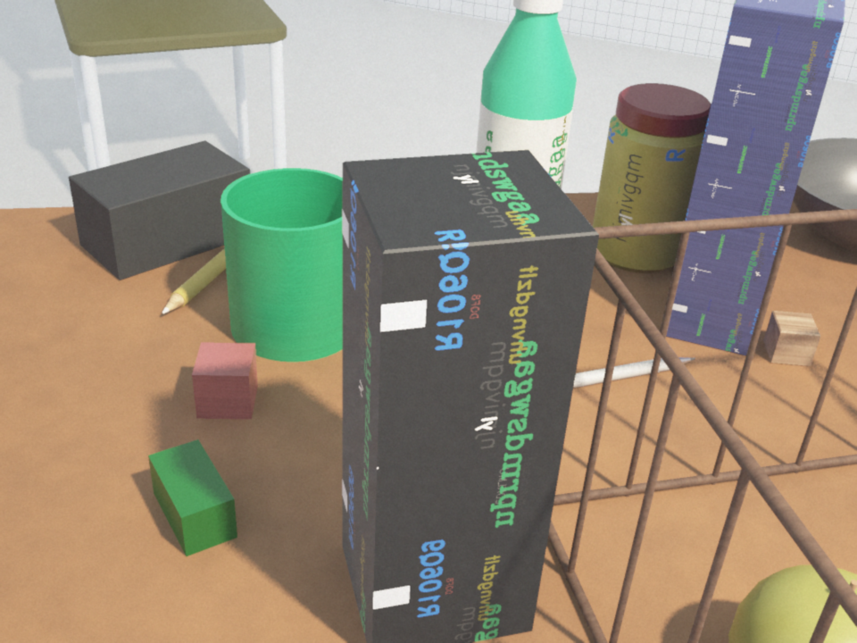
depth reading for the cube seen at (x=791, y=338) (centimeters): 57.8
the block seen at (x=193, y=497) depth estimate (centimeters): 43.6
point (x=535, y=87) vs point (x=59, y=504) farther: point (x=535, y=87)
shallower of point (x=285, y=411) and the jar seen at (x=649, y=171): point (x=285, y=411)
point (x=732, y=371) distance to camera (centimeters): 58.0
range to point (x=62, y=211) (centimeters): 70.3
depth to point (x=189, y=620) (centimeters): 41.1
